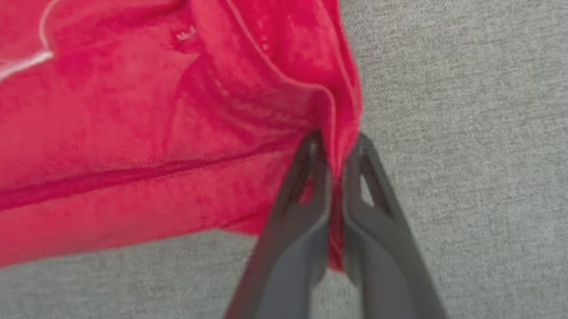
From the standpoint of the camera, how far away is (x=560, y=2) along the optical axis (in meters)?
0.128

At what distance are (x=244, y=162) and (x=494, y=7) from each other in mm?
86

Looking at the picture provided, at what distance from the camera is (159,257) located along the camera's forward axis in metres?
0.148

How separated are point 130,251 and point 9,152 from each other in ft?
0.149

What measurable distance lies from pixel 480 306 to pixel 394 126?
61mm

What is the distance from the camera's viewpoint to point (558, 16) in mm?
129

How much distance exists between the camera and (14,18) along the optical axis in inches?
5.45

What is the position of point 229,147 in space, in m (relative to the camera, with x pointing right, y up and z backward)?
(-0.015, 0.004, -0.135)

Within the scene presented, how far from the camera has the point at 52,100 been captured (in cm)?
13.9

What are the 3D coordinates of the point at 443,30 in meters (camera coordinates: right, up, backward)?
(0.047, 0.038, -0.132)

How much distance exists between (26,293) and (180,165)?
2.53 inches

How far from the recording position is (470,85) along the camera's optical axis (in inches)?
5.26

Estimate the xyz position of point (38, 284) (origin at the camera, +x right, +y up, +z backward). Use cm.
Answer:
(-7.5, -3.8, -15.4)

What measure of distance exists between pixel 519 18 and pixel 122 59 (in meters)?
0.116

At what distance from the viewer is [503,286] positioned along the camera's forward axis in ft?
0.468

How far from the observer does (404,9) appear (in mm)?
132

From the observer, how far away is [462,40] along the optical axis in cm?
13.2
